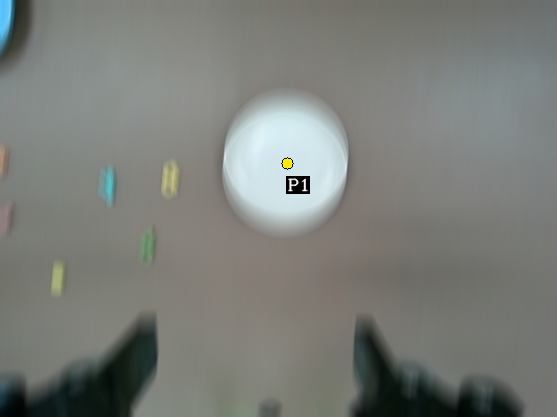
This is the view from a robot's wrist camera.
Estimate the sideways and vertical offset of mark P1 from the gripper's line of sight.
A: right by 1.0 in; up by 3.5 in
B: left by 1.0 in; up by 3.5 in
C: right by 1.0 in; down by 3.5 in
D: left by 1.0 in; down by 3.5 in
A
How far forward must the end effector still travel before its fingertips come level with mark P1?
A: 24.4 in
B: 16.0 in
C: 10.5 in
B
